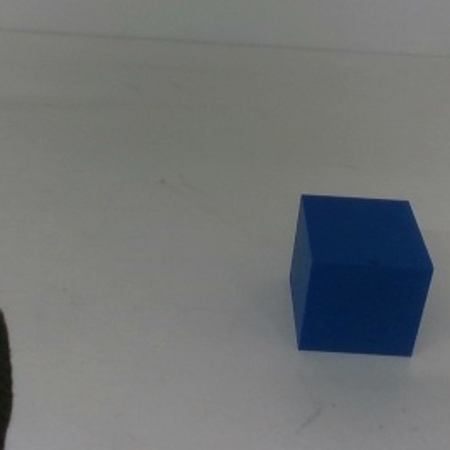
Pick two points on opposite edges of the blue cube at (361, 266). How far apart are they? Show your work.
Physical span ≈ 6.8 cm
Edge pixels: (356, 351), (366, 200)
Span in the image = √((366 - 356)² + (351 - 200)²) = 151 px
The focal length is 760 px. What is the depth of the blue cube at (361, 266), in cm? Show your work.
Distance from the camera = focal length · physical span / span in the image = 760 · 6.8 / 151 = 34.2 cm
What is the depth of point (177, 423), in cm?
30.5
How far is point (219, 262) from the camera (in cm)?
39.6
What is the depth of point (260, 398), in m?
0.32
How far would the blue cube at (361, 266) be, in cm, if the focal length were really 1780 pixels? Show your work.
Distance from the camera = focal length · physical span / span in the image = 1780 · 6.8 / 151 = 80.2 cm
